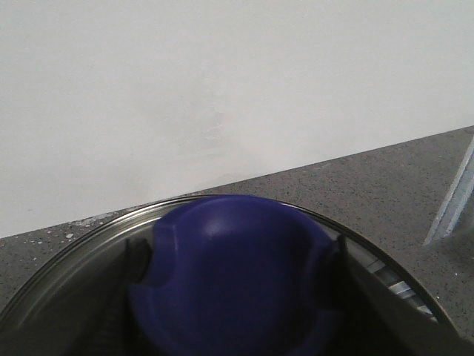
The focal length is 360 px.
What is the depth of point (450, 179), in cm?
46.5
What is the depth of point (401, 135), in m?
0.523
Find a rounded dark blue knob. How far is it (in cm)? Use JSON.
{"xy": [235, 282], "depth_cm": 10.7}
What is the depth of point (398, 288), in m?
0.088
